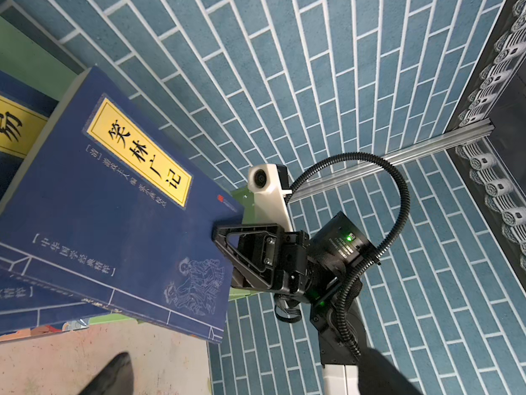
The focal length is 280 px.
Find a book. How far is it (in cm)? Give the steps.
Position in the image: (99, 228)
Opposite edges: (93, 303), (164, 135)
Size in pixels = sqrt((164 - 93)**2 + (303 - 135)**2) = 182 px
True size ~ 12.3 cm
Depth = focal length * true size / size in pixels = 280 * 12.3 / 182 = 18.9 cm
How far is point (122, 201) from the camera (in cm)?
19.3
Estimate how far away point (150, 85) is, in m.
0.50
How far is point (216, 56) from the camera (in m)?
0.47
